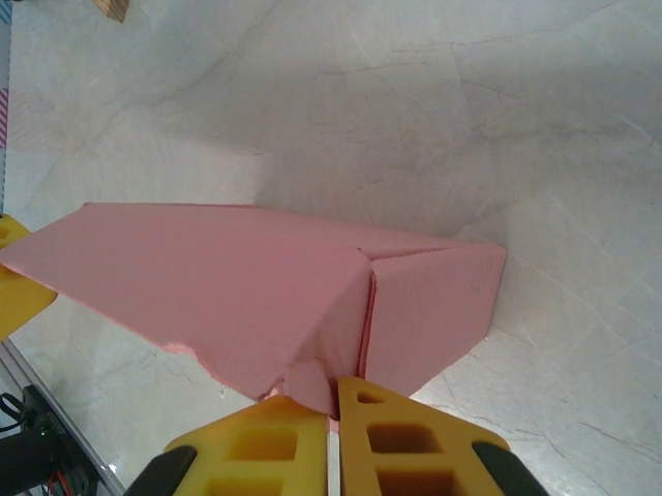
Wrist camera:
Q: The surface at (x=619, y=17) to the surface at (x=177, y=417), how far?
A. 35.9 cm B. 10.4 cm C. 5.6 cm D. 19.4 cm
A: A. 35.9 cm
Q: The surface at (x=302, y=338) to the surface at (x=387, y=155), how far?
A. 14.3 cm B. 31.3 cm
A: A. 14.3 cm
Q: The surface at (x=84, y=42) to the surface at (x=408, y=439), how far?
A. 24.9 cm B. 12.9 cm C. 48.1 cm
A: C. 48.1 cm
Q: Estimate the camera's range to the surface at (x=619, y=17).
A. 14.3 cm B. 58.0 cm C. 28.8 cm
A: A. 14.3 cm
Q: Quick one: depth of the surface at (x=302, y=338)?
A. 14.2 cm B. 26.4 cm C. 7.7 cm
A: C. 7.7 cm
